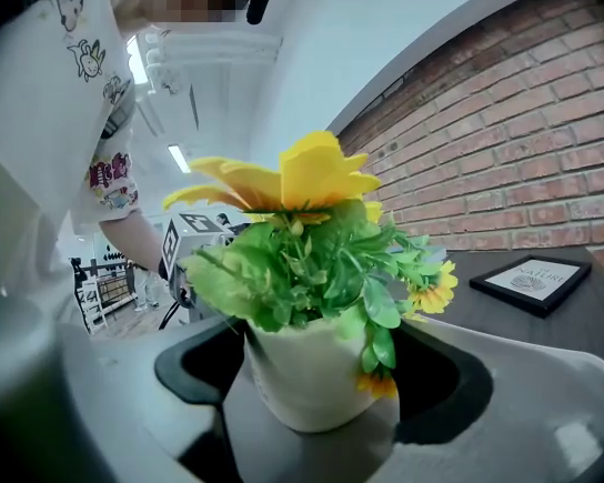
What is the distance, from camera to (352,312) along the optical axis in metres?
0.066

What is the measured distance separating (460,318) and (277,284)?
0.796 feet

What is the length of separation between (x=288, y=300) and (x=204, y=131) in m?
3.542

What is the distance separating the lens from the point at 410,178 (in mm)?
529

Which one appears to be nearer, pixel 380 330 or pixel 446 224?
pixel 380 330

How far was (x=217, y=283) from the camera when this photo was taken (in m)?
0.064

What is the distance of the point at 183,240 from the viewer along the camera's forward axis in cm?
18.1

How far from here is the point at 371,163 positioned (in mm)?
687

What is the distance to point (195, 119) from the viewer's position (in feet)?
5.982

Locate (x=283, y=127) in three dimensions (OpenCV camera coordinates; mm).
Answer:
(-162, -938, 1222)

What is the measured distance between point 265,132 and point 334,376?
7.168 feet

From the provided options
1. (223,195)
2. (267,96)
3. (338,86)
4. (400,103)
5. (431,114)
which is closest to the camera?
(223,195)

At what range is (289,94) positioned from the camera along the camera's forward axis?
1.028 m

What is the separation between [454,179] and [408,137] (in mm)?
239

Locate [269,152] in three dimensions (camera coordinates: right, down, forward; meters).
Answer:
(-0.374, -0.985, 1.731)

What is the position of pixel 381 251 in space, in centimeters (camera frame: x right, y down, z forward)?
(3.9, 0.5, 7.7)

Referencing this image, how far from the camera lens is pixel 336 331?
6.4 cm

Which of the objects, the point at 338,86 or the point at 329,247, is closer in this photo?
the point at 329,247

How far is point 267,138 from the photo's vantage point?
1.719 meters

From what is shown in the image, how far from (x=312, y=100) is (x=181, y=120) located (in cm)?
218.2

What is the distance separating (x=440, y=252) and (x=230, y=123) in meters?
3.309

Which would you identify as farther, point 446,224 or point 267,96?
point 267,96

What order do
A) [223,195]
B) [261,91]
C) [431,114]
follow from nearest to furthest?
1. [223,195]
2. [431,114]
3. [261,91]
